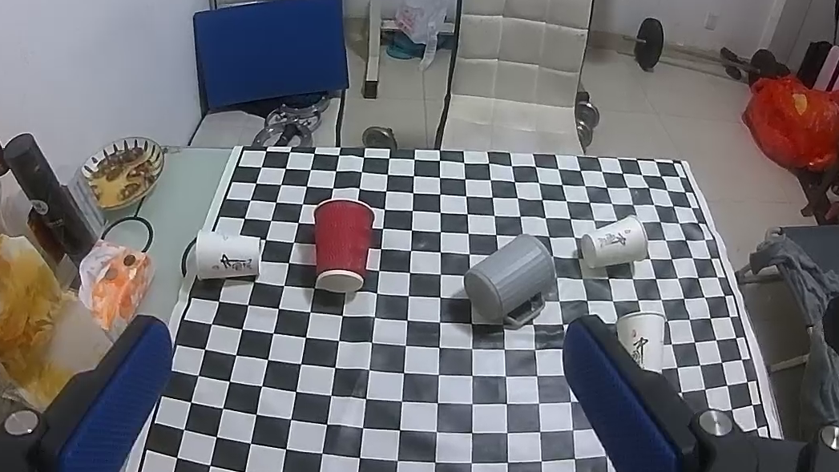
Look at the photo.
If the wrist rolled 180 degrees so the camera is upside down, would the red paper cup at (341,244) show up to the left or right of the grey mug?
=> right
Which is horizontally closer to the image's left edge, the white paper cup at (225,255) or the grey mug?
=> the white paper cup
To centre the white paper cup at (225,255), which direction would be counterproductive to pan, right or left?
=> right
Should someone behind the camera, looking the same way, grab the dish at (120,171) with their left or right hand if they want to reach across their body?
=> right
